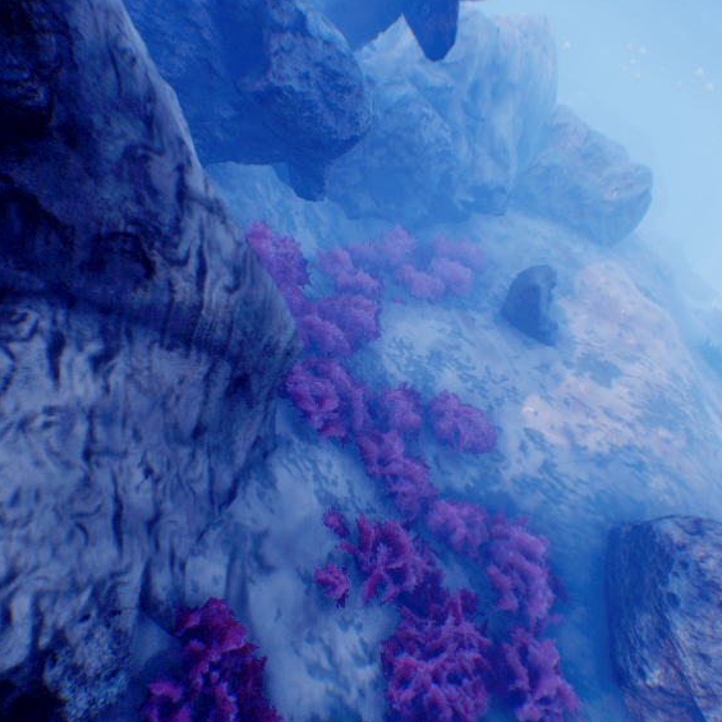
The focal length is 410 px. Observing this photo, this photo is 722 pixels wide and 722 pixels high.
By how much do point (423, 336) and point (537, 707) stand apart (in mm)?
7440

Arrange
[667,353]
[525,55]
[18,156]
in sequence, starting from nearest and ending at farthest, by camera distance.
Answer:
[18,156]
[667,353]
[525,55]

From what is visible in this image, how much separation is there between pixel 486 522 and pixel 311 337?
480 cm

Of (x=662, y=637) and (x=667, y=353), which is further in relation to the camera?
(x=667, y=353)

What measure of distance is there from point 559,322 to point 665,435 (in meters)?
4.05

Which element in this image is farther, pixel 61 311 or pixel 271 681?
pixel 271 681

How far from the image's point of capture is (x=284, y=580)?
4511 mm

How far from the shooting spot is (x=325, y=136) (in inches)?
301

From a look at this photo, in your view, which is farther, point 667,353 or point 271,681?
point 667,353

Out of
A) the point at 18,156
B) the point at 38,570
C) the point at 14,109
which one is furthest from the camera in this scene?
the point at 38,570

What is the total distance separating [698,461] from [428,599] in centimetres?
807

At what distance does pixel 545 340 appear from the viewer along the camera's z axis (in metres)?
11.4

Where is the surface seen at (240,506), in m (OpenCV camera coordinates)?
(-1.35, 1.64, 4.57)

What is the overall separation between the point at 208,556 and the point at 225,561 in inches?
8.2

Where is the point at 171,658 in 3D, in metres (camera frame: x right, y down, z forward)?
(-1.52, 2.39, 3.24)

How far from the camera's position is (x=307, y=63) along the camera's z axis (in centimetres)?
697

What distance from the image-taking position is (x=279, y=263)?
805 centimetres

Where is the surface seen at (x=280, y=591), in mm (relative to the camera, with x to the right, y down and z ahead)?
(-873, 2502, 4389)

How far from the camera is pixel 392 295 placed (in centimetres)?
1105

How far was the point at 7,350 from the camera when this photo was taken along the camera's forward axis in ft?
8.50

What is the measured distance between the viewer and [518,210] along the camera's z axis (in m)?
15.6

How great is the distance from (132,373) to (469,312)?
10.0 meters

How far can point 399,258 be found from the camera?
1180 cm
